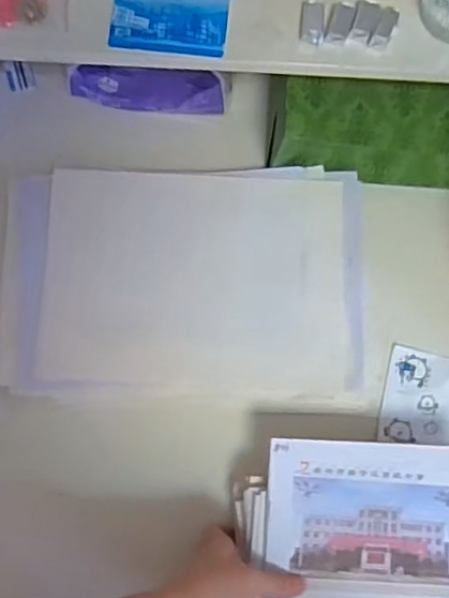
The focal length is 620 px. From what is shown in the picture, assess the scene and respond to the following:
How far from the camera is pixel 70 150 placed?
0.608 meters

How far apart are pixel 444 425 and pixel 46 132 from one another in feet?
1.523

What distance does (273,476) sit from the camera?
1.556 feet

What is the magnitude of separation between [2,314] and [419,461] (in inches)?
14.66

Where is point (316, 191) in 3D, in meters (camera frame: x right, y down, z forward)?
(0.085, -0.099, 0.578)

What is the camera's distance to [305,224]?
1.883ft

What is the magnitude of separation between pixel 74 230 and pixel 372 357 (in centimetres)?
29.3

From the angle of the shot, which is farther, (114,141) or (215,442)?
(114,141)

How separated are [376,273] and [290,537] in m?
0.243

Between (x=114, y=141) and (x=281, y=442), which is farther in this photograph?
(x=114, y=141)

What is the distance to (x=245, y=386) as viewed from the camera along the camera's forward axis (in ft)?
1.812

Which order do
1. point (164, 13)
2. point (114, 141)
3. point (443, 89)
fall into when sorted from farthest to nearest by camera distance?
point (114, 141)
point (443, 89)
point (164, 13)

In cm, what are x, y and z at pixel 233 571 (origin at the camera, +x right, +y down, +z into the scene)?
(0.6, 19.2, 43.1)

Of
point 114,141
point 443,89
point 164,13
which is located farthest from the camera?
point 114,141

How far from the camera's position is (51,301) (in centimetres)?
55.8

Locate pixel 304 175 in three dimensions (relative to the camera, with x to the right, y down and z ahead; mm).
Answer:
(74, -115, 583)

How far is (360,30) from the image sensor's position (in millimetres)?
455

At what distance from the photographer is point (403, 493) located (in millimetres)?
480

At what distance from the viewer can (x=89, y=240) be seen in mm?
568

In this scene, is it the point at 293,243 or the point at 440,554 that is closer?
the point at 440,554

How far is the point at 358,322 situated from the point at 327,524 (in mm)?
178

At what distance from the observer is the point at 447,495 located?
482mm

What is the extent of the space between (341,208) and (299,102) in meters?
0.104
